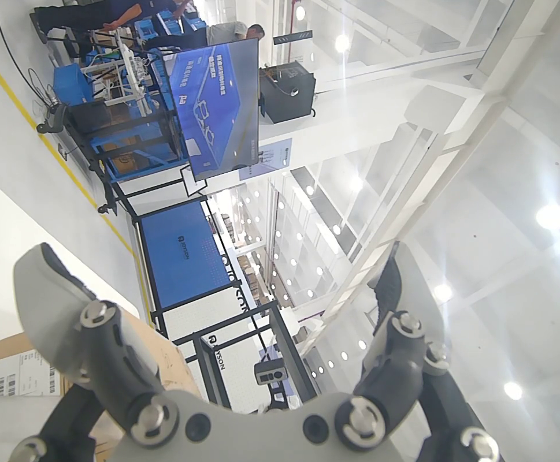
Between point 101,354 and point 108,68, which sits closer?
point 101,354

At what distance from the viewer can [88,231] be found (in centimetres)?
223.0

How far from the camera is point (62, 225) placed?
1807 millimetres

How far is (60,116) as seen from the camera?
77.12 inches

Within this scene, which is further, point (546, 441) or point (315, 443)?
point (546, 441)

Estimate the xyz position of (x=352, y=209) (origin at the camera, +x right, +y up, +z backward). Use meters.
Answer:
(1.500, 0.447, -5.848)

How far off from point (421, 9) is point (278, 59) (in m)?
2.12

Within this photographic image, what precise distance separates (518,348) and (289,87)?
4973 millimetres

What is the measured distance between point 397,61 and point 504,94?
4.775 feet

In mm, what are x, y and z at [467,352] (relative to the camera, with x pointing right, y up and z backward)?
(3151, -2042, -4711)

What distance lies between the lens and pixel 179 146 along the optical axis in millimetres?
2764

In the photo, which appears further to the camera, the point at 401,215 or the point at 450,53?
the point at 401,215

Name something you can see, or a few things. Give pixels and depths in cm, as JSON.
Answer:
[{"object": "cardboard box", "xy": [4, 373], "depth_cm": 24.0}]

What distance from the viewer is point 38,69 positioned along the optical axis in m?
2.08

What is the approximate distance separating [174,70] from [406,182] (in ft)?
13.31

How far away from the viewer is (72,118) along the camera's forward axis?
2.31 meters

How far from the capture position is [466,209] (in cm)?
456.4

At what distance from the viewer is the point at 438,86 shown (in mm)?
3863
